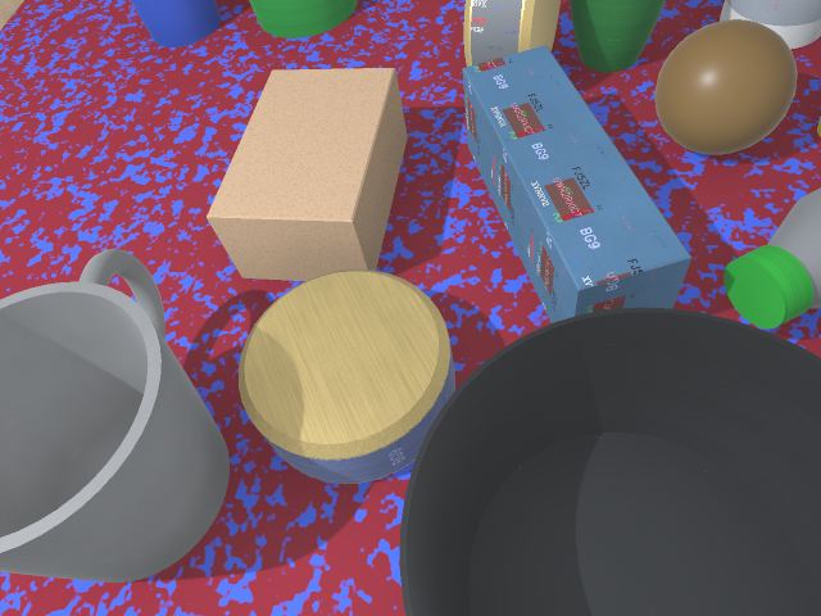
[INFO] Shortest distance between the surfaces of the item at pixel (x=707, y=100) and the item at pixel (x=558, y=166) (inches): 1.7 inches
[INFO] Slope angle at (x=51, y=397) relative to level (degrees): 83°
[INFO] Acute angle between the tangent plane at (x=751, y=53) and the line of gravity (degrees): 66°
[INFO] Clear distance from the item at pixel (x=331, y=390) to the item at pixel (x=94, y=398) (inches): 0.5 inches
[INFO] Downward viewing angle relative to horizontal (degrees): 55°
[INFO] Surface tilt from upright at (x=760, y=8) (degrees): 0°
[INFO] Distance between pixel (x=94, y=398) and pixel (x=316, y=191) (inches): 5.1 inches
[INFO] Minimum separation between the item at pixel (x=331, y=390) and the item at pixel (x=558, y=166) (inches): 1.9 inches
